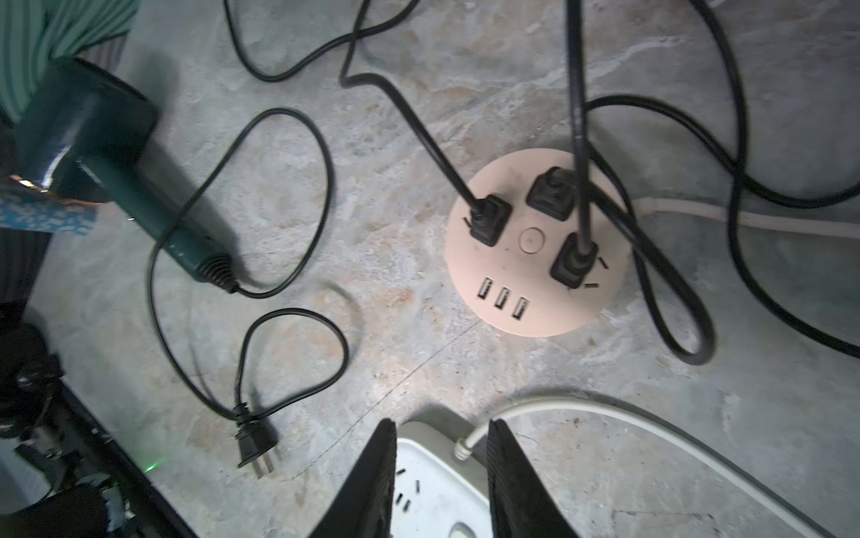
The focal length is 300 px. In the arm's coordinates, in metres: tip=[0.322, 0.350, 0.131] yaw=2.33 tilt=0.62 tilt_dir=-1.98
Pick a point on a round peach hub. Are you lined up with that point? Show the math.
Round peach hub: at (535, 242)
Going straight down, the gripper lands at: (487, 361)
Offset right in the image ≈ 0.034 m
Offset up in the image ≈ 0.072 m
Image right, in the arm's axes = (cos(yaw), sin(yaw)) = (cos(2.33), sin(2.33)) = (-0.688, 0.725)
Image up, in the arm's axes = (-sin(yaw), cos(yaw)) = (-0.725, -0.688)
Move = offset right × image right + offset up × image up = 0.034 × (-0.688, 0.725) + 0.072 × (-0.725, -0.688) = (-0.076, -0.025) m
Goal = tip + move = (0.322, 0.350) + (-0.076, -0.025) = (0.246, 0.325) m
Distance to move = √((-0.076)² + (-0.025)²) = 0.080 m
Lined up (within 0.02 m)? 0.080 ≥ 0.02, so no
